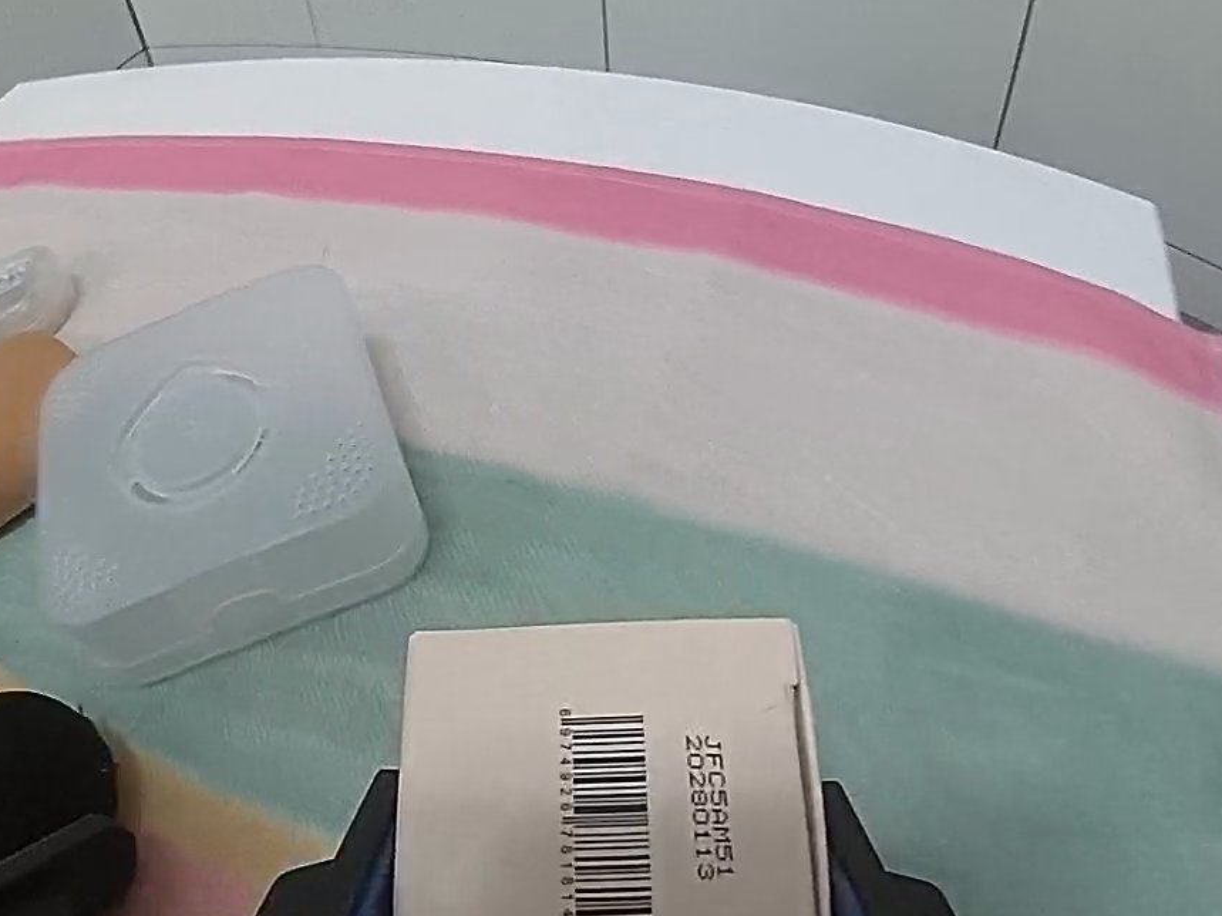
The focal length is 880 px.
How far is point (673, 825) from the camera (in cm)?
9.5
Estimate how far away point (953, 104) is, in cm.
78.2
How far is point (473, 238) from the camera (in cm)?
22.4
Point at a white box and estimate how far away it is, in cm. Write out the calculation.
Position in the image: (606, 795)
Edges: (397, 834), (822, 823)
Size in pixels = sqrt((822 - 397)**2 + (834 - 823)**2) = 425 px
Real size ~ 4.9 cm
Distance from the camera = focal length * real size / size in pixels = 880 * 4.9 / 425 = 10.1 cm
